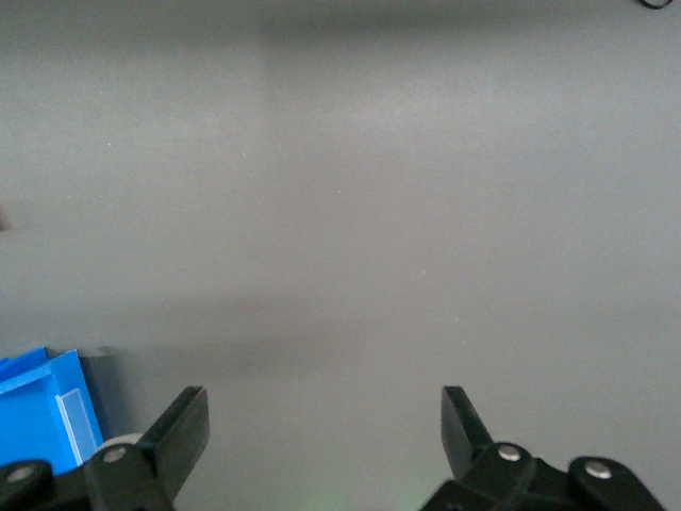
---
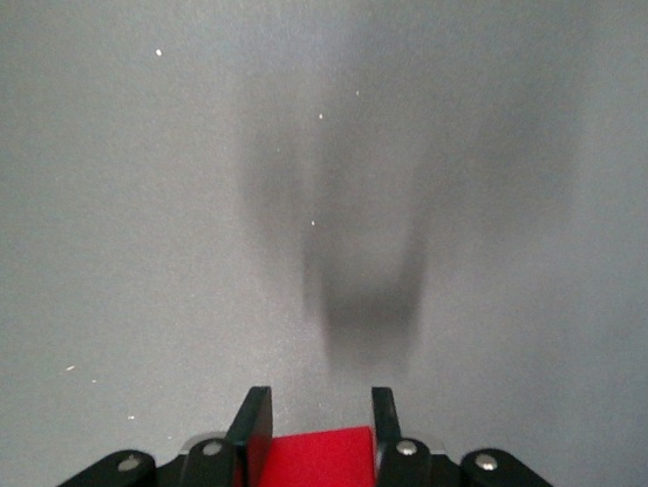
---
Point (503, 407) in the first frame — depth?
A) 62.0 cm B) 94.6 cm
A
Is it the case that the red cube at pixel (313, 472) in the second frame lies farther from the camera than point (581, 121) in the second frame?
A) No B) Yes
A
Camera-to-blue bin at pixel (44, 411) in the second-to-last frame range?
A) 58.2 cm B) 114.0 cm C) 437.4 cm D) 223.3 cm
A
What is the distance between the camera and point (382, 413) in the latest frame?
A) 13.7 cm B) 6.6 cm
A
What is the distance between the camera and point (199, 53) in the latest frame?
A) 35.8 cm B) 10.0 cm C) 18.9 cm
C
